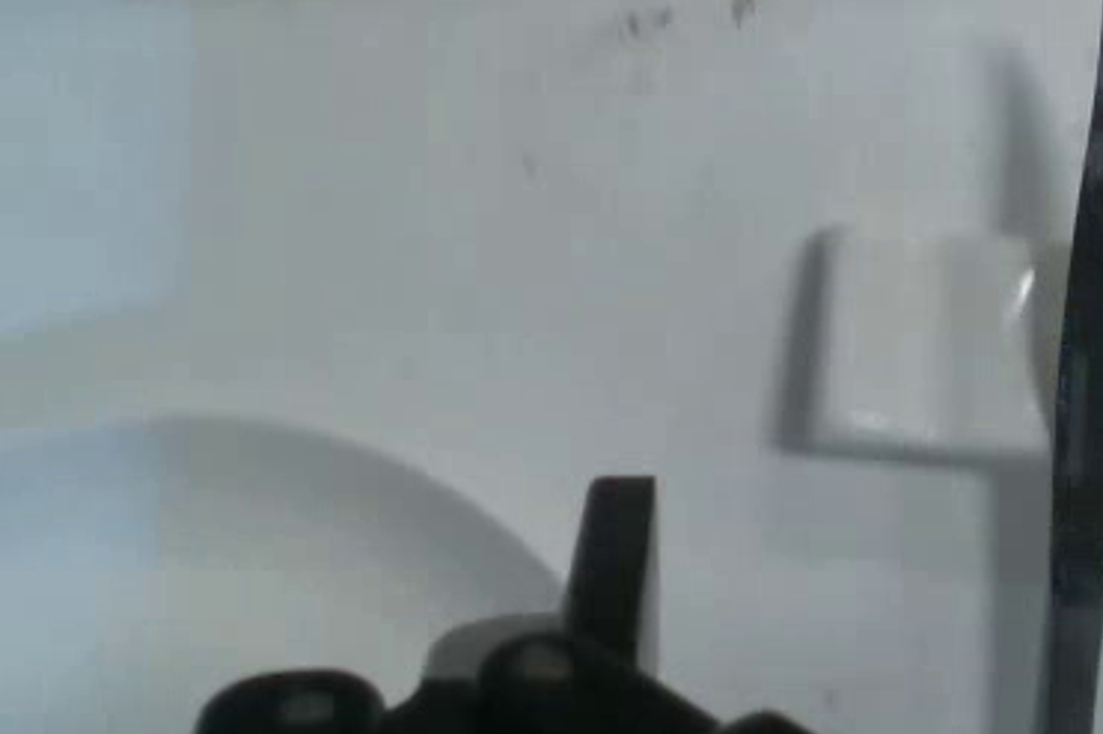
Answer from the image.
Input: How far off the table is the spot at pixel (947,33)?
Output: Its height is 0 millimeters.
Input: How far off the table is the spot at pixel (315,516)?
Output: Its height is 17 millimeters.
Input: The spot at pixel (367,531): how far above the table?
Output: Its height is 17 millimeters.
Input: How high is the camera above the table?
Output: The camera is at 349 millimeters.
